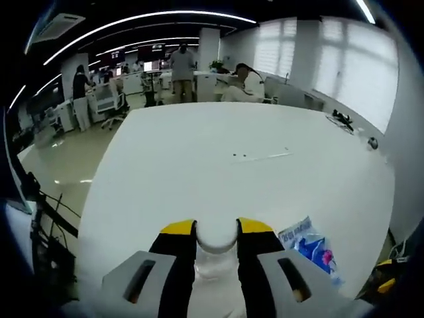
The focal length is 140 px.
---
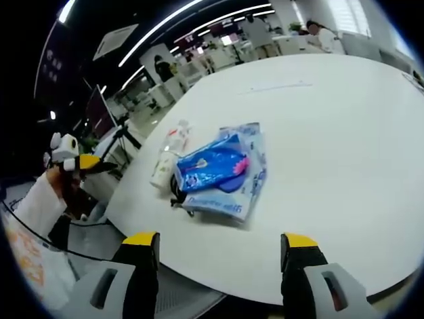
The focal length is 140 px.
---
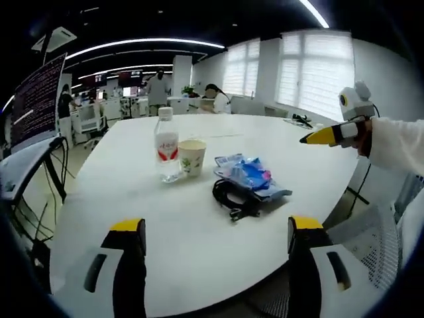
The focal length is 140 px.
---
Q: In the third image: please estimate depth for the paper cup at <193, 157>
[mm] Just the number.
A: 336
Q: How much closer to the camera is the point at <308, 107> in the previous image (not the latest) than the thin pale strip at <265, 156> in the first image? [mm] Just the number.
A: 170
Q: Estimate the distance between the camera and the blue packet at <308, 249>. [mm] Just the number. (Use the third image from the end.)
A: 181
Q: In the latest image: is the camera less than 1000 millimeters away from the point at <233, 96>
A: No
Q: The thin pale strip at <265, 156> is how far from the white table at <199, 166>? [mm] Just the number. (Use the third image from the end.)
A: 231
